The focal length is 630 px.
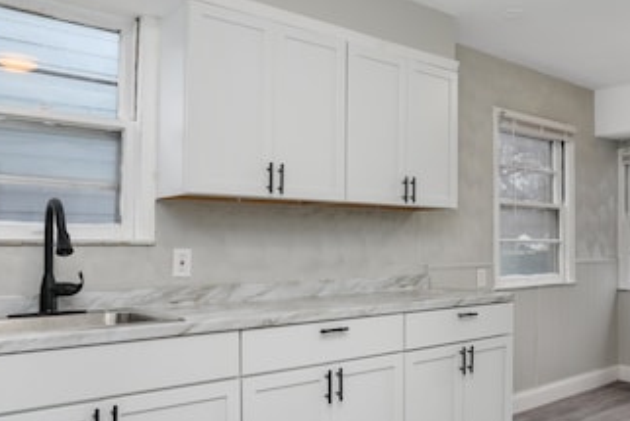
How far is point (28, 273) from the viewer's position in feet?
8.37

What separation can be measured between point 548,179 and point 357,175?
235 centimetres

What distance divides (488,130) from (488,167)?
0.84ft

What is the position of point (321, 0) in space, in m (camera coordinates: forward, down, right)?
(3.14, -1.00, 0.05)

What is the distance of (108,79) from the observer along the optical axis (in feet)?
9.51

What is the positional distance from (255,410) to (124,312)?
68 cm

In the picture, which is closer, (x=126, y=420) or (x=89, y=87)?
(x=126, y=420)

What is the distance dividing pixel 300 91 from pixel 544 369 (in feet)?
9.60

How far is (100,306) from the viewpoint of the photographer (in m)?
2.65

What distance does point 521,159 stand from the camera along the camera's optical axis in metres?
4.56

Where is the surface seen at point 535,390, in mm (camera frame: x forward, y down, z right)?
(4367, 1331, 1626)

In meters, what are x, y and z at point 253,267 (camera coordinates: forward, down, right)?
(3.06, 0.28, -0.28)

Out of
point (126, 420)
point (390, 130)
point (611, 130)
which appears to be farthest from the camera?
point (611, 130)

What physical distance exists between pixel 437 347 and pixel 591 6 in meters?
2.09

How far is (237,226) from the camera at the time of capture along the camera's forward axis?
9.98 feet

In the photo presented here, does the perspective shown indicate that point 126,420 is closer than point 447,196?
Yes

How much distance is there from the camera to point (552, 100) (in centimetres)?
471

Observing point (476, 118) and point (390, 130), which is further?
point (476, 118)

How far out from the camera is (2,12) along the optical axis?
2704mm

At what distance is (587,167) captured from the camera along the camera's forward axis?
4965 mm

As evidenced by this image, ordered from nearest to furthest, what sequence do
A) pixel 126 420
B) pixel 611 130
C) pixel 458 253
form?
pixel 126 420 < pixel 458 253 < pixel 611 130

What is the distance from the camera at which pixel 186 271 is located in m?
2.87

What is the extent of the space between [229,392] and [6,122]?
1.37 metres
